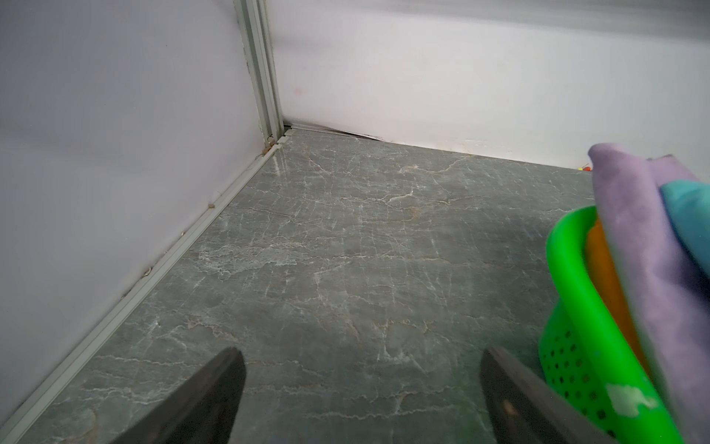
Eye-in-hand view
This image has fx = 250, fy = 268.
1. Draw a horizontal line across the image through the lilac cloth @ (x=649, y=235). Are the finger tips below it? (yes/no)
Yes
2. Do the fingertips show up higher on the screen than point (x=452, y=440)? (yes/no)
Yes
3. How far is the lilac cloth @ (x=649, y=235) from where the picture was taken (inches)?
Approximately 4.4 inches
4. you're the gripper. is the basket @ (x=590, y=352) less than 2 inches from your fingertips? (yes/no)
No
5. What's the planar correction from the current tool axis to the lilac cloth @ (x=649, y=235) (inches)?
Right by 5.2 inches, up by 1.2 inches
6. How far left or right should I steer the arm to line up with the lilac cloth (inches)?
Right by 5.2 inches
